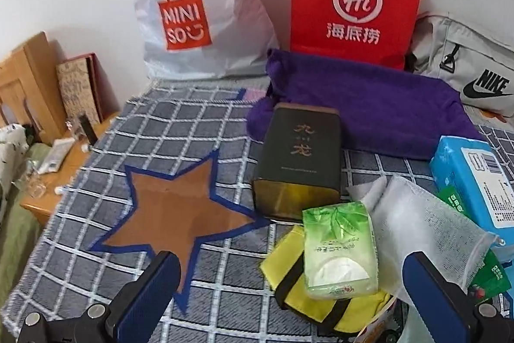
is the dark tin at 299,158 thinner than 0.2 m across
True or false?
True.

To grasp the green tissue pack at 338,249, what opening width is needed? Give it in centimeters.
5.6

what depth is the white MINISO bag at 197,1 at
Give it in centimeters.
30.6

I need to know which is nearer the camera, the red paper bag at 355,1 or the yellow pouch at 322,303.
yellow pouch

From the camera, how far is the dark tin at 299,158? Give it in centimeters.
24.3

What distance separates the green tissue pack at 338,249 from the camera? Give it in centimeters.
19.6

